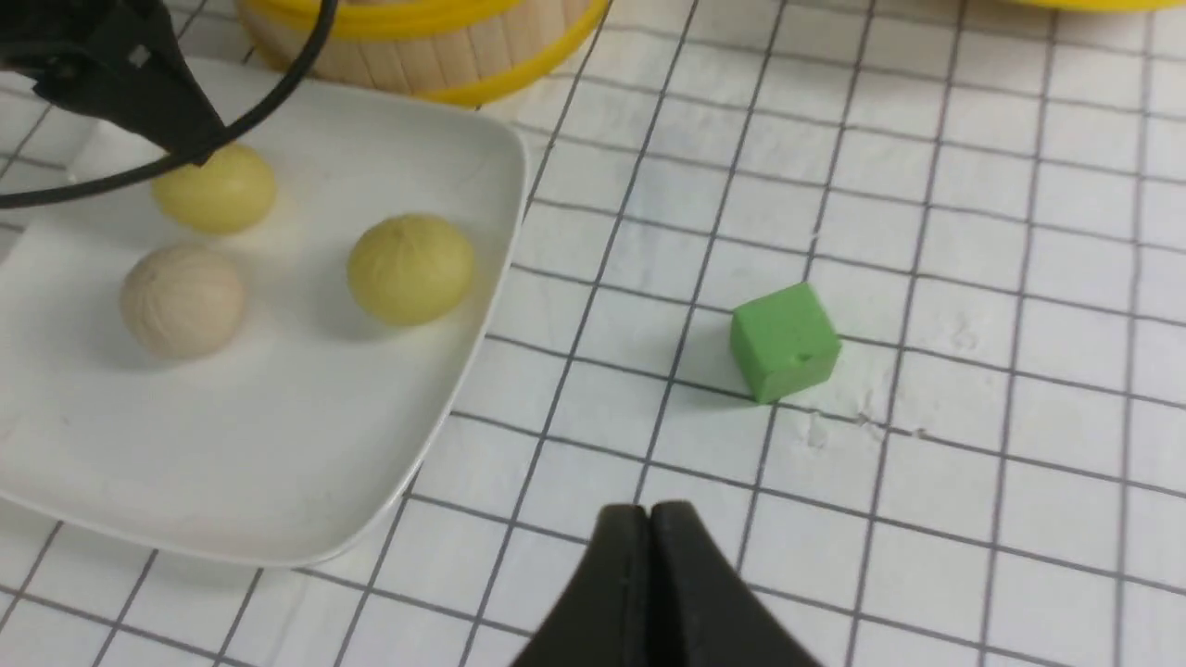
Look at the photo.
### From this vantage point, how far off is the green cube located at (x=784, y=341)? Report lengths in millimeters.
346 mm

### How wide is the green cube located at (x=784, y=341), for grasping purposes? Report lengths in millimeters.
43 mm

